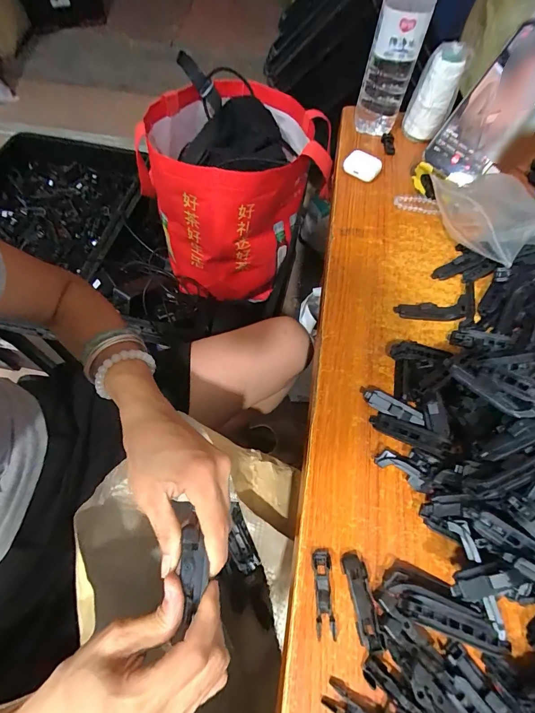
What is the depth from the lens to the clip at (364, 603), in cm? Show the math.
Opposite edges: (350, 552), (374, 653)
True span across the view ≈ 7.8 cm
Span in the image = sqrt((374 - 350)^2 + (653 - 552)^2) = 104 px
Focal length ≈ 350 px
Depth = focal length * true span / span in the image = 350 * 7.8 / 104 = 26.2 cm
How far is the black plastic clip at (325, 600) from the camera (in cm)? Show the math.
Opposite edges: (327, 549), (333, 639)
True span across the view ≈ 6.8 cm
Span in the image = sqrt((333 - 327)^2 + (639 - 549)^2) = 90 px
Depth = focal length * true span / span in the image = 350 * 6.8 / 90 = 26.4 cm
